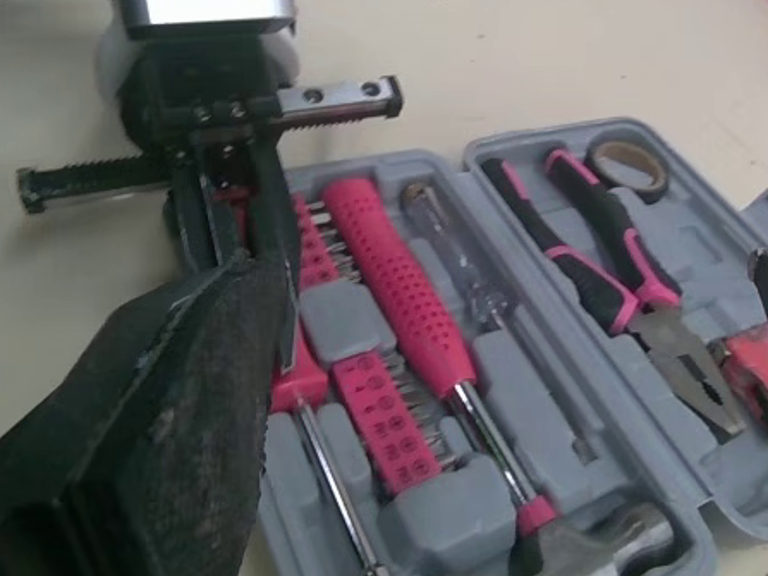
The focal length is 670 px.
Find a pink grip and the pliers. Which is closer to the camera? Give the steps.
Pink grip: at (428, 336), depth ≈ 23.2 cm
Pliers: at (634, 301), depth ≈ 26.8 cm
Depths: 23.2 < 26.8
Closer to the camera: pink grip
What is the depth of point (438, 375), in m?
0.225
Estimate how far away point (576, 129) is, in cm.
34.7
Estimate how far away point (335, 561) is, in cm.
18.2
